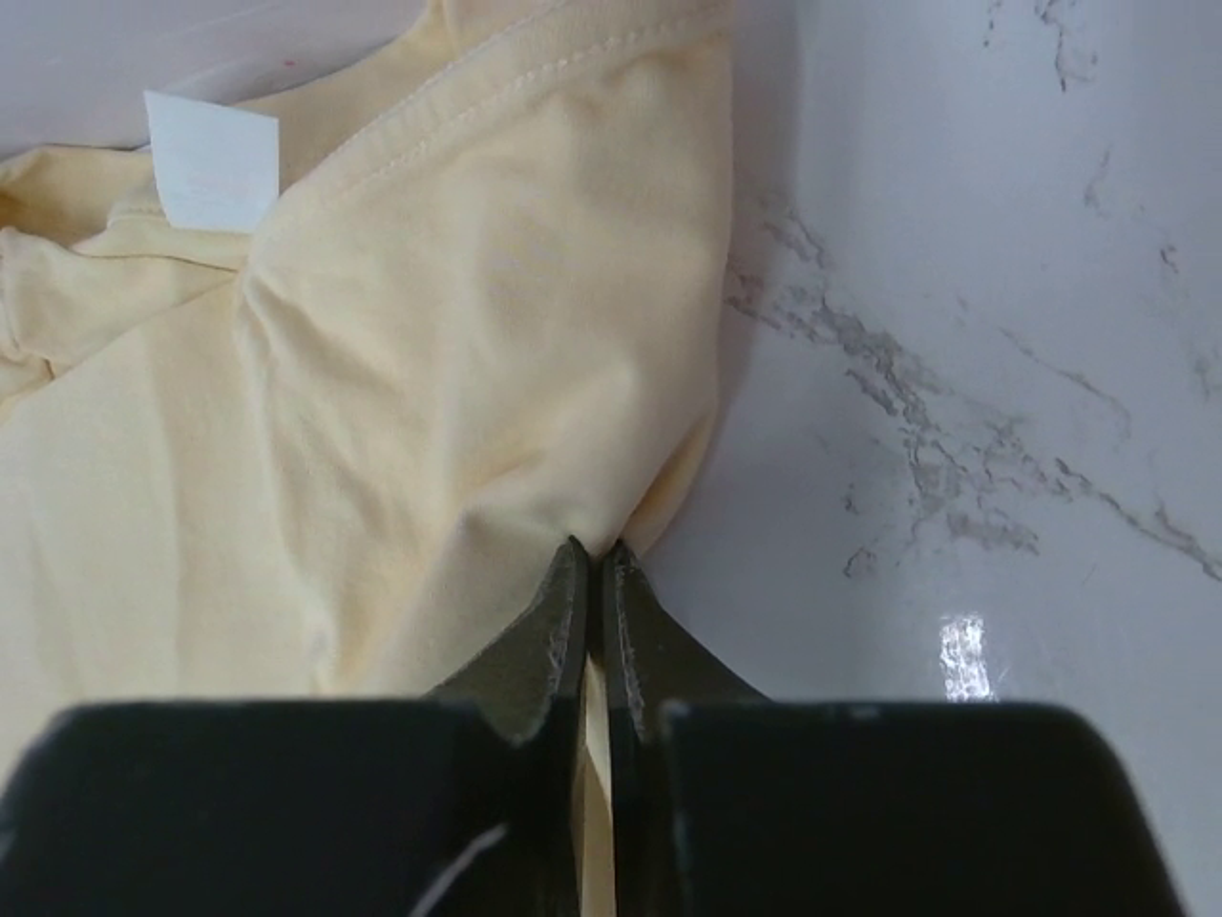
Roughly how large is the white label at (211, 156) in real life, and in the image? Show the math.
Real size ≈ 2.6 cm
Opposite edges: (211, 104), (211, 230)
Size in pixels = 230 − 104 = 126 px
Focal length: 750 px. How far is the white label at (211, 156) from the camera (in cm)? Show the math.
Distance = focal length × real size ÷ size in pixels = 750 × 2.6 ÷ 126 = 15.5 cm
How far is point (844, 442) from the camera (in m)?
0.141
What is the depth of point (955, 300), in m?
0.134
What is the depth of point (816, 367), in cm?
14.2
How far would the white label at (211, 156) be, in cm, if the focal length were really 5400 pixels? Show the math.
Distance = focal length × real size ÷ size in pixels = 5400 × 2.6 ÷ 126 = 111.4 cm
